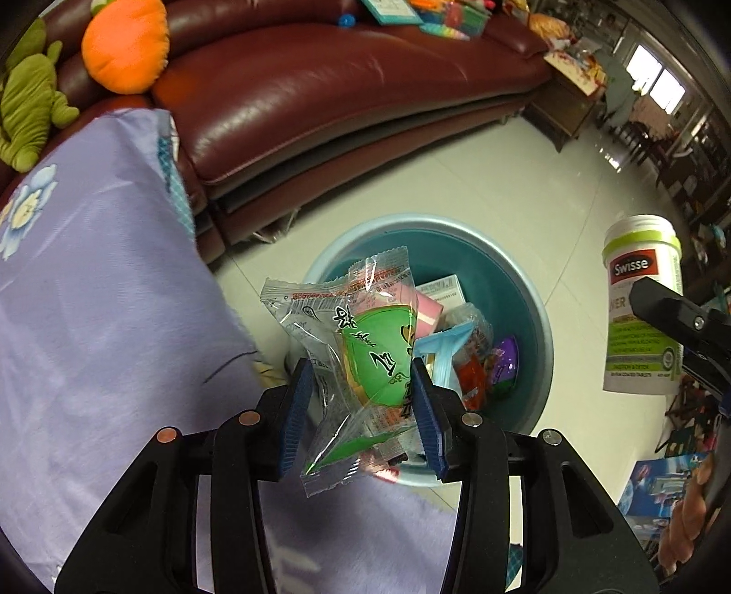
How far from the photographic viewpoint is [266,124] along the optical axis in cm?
35.4

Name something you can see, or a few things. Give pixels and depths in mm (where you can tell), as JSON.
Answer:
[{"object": "dark red leather sofa", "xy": [320, 104], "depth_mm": 388}, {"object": "lilac floral cloth", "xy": [101, 319]}, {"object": "blue trash bin", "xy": [526, 292], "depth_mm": 237}]

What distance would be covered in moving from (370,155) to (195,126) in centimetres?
41.9

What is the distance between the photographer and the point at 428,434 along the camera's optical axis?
0.077 meters

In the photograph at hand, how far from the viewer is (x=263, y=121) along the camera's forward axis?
350 mm

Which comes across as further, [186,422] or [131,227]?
[131,227]

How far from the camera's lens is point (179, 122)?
0.998ft

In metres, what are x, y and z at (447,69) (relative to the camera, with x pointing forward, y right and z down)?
(0.518, 0.231, -0.586)

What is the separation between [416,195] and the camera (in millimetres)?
835

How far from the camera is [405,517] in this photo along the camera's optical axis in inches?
6.09

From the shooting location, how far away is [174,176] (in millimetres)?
290

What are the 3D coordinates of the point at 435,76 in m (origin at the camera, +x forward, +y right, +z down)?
(0.498, 0.187, -0.525)

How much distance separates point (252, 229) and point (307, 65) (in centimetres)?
35.5

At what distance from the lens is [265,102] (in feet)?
1.130

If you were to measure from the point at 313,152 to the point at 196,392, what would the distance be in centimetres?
49.4

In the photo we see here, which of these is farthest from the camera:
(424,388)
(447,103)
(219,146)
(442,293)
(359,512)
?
(447,103)

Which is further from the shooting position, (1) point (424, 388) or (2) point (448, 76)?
(2) point (448, 76)

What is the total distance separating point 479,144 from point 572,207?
53.5 cm
